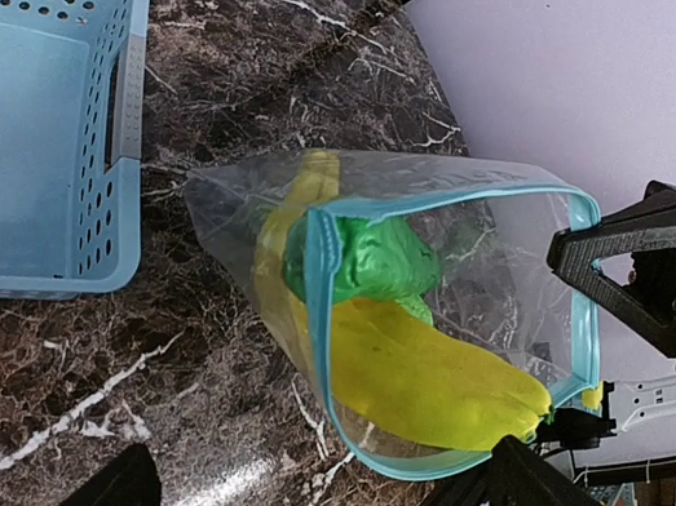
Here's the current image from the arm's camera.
What's the depth of pixel [460, 65] in this frame?
A. 3622 mm
B. 753 mm
C. 1652 mm
D. 7944 mm
B
Pixel [138, 129] nearer to the lens than pixel [484, 447]?
A. No
B. Yes
A
For pixel [22, 298] and pixel [437, 87], whose distance to the camera is larger?
A. pixel [437, 87]
B. pixel [22, 298]
A
How far off is pixel [577, 124] from pixel [22, 298]?
A. 5185 mm
B. 760 mm
C. 2733 mm
D. 1441 mm
B
Between pixel [36, 394] and pixel [577, 124], what's closest to the camera?
A. pixel [577, 124]
B. pixel [36, 394]
B
Measure how far pixel [36, 394] and pixel [138, 129] are from each other.
A. 73 mm
B. 335 mm
C. 156 mm
C
